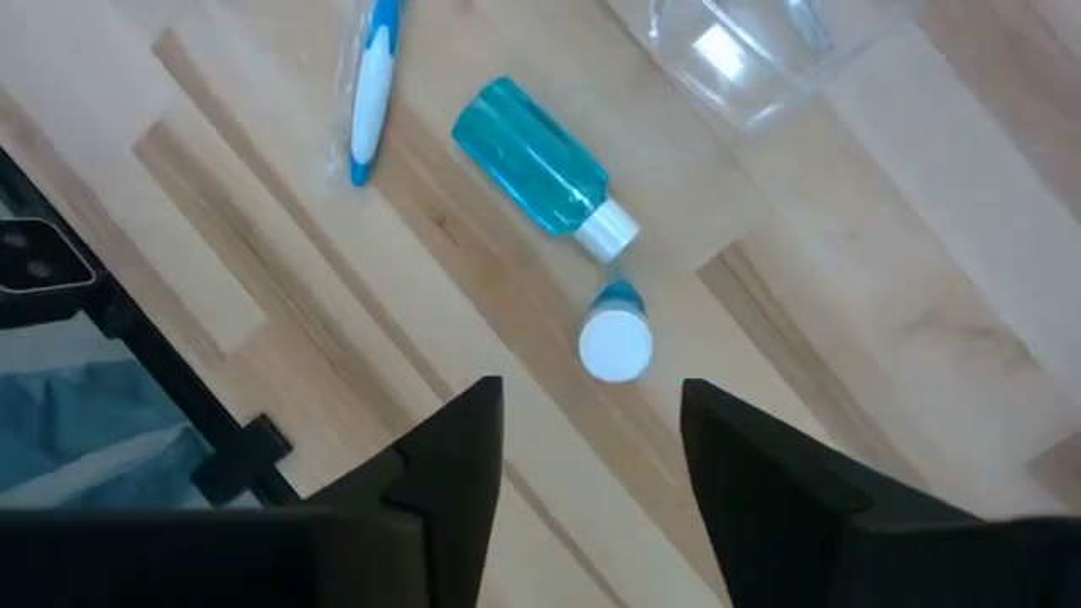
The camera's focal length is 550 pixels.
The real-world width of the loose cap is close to 0.8 in.
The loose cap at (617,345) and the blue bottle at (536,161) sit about 4.0 in from each other.
